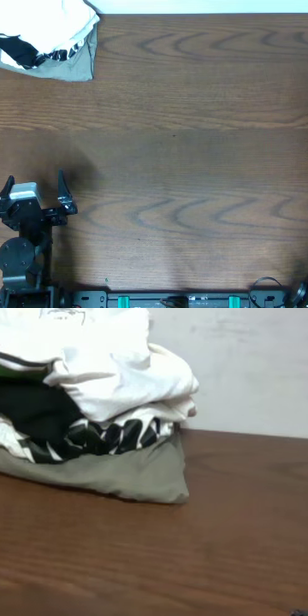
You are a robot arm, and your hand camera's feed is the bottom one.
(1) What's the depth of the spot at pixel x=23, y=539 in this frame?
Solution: Around 359 mm.
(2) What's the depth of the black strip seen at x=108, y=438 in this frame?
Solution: Around 426 mm.
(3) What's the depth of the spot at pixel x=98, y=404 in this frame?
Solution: Around 415 mm.
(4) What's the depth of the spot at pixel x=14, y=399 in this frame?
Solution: Around 411 mm.
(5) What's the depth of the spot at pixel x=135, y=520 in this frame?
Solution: Around 407 mm.
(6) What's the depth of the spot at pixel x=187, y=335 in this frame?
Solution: Around 563 mm.
